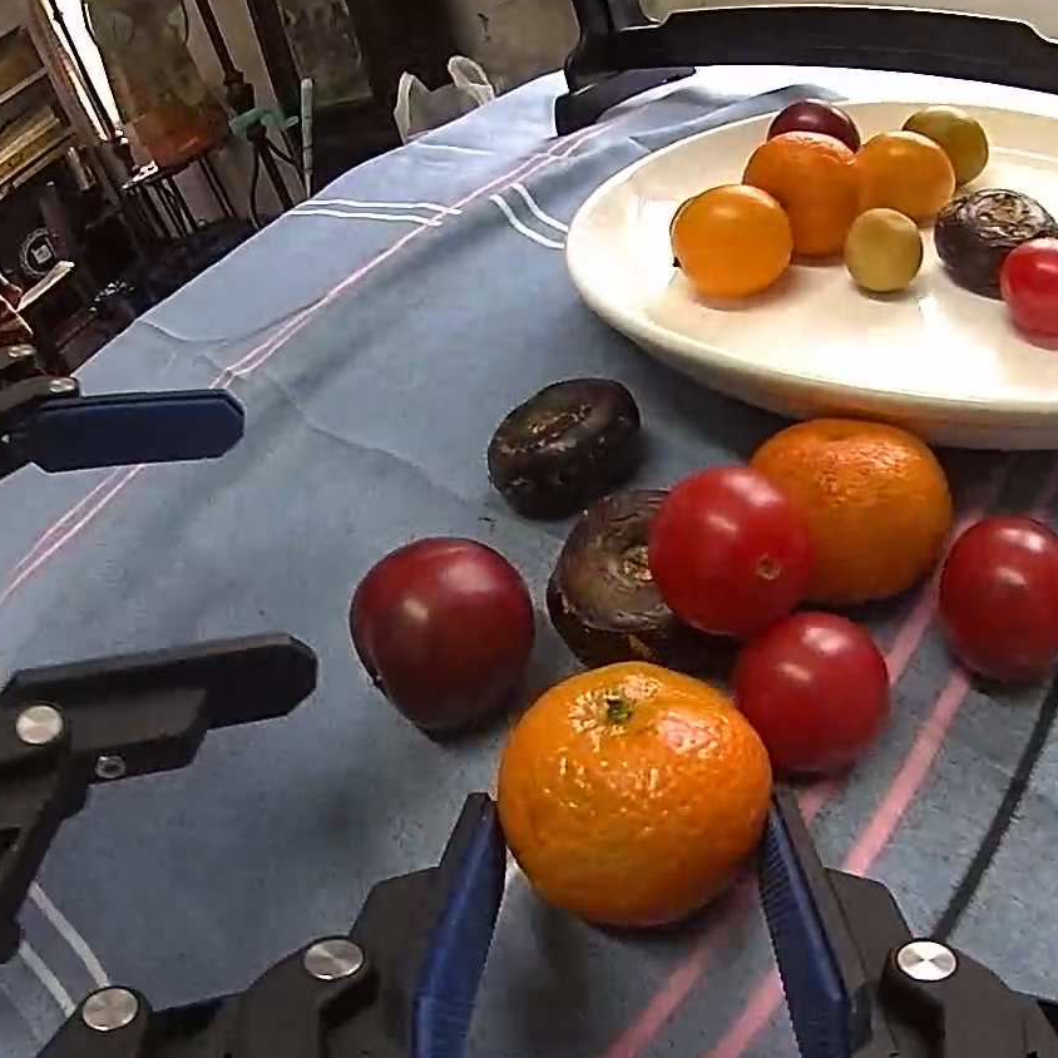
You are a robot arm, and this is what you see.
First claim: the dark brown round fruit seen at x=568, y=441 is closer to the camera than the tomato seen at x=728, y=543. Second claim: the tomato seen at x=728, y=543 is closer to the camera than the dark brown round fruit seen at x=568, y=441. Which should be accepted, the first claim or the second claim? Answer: the second claim
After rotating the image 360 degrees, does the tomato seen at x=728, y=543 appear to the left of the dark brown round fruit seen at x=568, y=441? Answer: no
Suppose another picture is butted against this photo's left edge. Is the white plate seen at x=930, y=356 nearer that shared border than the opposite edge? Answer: no
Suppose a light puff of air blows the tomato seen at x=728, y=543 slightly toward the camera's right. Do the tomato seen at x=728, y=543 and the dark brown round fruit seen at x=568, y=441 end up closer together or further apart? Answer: further apart
